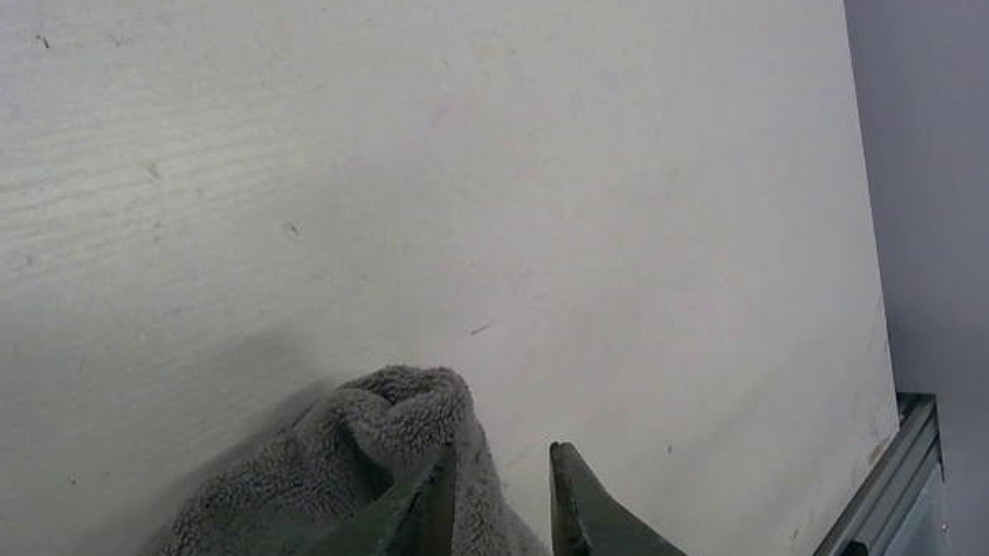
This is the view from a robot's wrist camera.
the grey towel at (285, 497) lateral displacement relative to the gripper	left 7 cm
